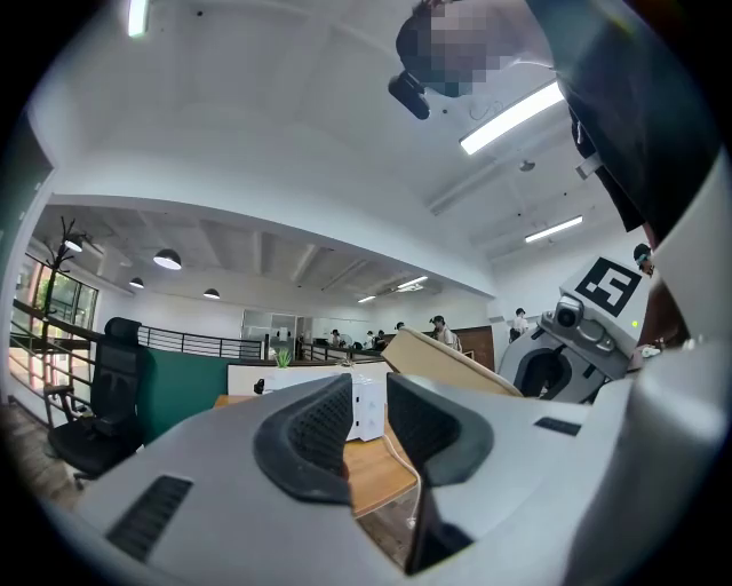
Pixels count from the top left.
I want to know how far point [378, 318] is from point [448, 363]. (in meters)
5.74 m.
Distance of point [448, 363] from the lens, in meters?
0.14 m.
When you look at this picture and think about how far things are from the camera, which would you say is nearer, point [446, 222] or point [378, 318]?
Point [446, 222].
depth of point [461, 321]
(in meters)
4.66 m.
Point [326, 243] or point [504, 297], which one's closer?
Point [326, 243].
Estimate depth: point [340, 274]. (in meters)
4.92 m.
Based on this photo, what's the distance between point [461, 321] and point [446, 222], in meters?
2.98 m.
